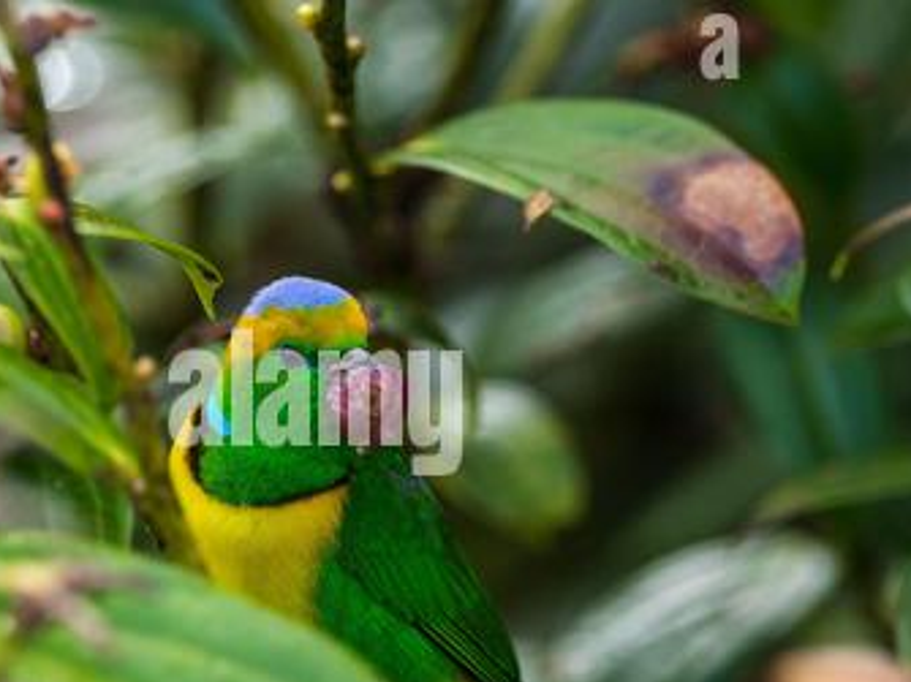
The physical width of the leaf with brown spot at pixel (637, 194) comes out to 28 millimeters.
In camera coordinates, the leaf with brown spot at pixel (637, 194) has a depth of 618 millimeters.
